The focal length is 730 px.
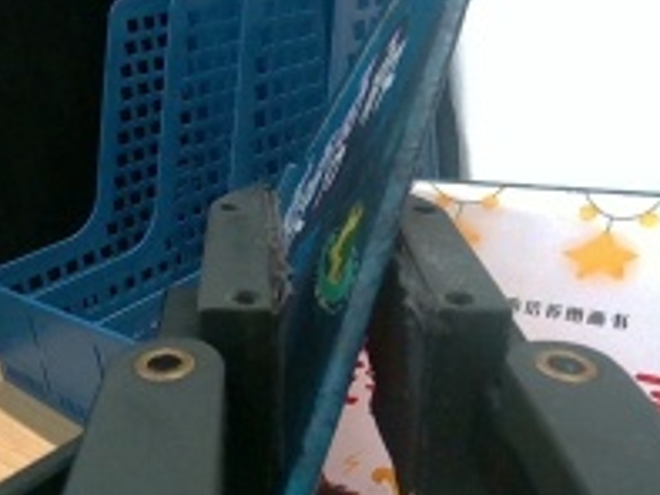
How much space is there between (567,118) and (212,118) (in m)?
1.39

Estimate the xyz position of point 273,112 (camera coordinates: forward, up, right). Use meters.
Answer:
(0.522, 0.099, -0.042)

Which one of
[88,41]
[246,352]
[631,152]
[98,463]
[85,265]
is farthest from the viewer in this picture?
[631,152]

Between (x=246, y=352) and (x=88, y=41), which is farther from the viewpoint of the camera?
(x=88, y=41)

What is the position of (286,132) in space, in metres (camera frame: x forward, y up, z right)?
(0.532, 0.085, -0.033)

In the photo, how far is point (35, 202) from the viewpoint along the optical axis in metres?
1.33

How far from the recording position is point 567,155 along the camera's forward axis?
1.81 metres

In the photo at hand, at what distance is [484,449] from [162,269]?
50.5 centimetres

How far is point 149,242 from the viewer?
547 millimetres

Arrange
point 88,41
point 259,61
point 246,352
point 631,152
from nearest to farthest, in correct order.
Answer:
point 246,352
point 259,61
point 88,41
point 631,152

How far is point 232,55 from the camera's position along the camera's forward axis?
22.97 inches

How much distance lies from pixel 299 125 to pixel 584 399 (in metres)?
0.48

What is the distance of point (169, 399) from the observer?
2.63 inches

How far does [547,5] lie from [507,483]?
1.81m

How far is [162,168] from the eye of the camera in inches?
21.56

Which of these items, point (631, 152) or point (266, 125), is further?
point (631, 152)

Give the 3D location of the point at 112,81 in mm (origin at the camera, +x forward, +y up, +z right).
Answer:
(598, 141, -185)

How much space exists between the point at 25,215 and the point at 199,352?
1.37m

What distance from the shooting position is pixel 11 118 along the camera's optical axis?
1273 millimetres

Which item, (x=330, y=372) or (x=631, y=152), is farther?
(x=631, y=152)

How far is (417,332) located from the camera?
7.8cm

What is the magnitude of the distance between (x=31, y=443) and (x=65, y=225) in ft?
3.22

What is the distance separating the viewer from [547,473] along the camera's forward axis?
6.4 cm
